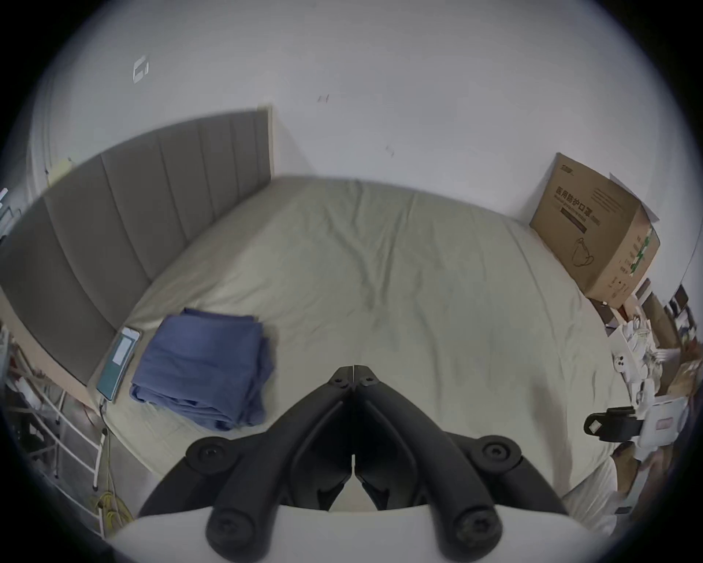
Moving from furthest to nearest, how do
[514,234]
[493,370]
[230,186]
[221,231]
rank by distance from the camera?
1. [514,234]
2. [230,186]
3. [221,231]
4. [493,370]

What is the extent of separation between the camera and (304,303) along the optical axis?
1.238 feet

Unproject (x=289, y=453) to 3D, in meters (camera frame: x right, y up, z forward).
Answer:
(-0.018, -0.050, 0.046)

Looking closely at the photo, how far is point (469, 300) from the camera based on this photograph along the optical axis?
1.371 ft

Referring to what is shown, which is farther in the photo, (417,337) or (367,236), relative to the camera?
(367,236)

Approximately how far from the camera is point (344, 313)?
368 millimetres

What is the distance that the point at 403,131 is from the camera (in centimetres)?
76.9

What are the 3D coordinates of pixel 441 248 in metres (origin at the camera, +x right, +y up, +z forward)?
(0.258, 0.098, 0.559)

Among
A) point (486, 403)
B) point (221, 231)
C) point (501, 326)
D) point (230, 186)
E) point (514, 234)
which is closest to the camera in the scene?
point (486, 403)

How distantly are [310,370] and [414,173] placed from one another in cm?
97.4

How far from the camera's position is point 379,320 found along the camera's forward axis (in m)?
0.363

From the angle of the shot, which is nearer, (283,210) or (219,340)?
(219,340)

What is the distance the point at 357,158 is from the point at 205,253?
79.2cm

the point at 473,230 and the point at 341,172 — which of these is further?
the point at 341,172

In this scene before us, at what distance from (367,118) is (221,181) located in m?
0.674

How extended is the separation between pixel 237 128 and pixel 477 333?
0.964m

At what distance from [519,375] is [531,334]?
5.17 inches

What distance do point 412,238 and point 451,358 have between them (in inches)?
14.61

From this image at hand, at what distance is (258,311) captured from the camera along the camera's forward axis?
1.157 ft

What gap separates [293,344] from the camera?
314 mm

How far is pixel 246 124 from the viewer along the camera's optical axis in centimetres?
59.0

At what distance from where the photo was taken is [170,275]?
1.295 ft

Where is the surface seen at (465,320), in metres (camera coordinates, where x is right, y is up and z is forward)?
(0.228, -0.077, 0.375)
